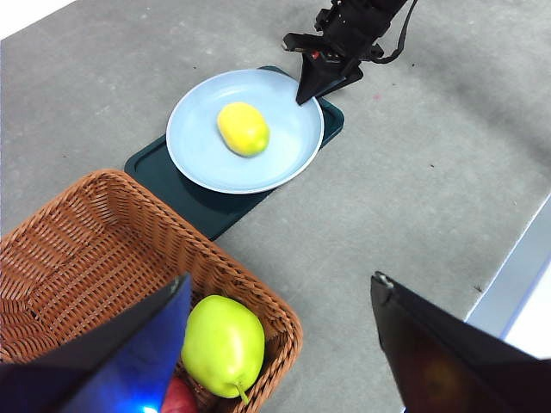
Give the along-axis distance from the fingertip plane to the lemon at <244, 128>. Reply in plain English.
The gripper's remaining advance to be level with the lemon at <244, 128> is 354 mm.
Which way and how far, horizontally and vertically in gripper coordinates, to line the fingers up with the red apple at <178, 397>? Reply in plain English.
To center the red apple at <178, 397> on the tool axis, the gripper moves 81 mm left and 178 mm down.
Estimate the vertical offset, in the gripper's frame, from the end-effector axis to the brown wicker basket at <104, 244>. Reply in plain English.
The TCP, moving up or down in the end effector's frame to center on the brown wicker basket at <104, 244>, needs to go 123 mm down.
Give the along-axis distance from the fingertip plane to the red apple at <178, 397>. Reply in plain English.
The gripper's remaining advance to be level with the red apple at <178, 397> is 123 mm.
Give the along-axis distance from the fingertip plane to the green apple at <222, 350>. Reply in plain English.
The gripper's remaining advance to be level with the green apple at <222, 350> is 136 mm.
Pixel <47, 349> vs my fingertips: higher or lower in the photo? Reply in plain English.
In the photo, pixel <47, 349> appears lower than the fingertips.
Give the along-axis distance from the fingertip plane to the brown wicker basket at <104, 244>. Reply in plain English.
The gripper's remaining advance to be level with the brown wicker basket at <104, 244> is 284 mm.
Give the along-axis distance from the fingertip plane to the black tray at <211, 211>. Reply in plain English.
The gripper's remaining advance to be level with the black tray at <211, 211> is 320 mm.
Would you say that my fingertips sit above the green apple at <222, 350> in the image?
Yes.
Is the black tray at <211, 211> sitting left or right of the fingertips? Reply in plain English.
Aligning the TCP with the black tray at <211, 211> requires a shift to the left.
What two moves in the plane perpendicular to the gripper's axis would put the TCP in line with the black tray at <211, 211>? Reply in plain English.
The alignment correction needed for the black tray at <211, 211> in the end effector's frame is 84 mm left and 96 mm down.
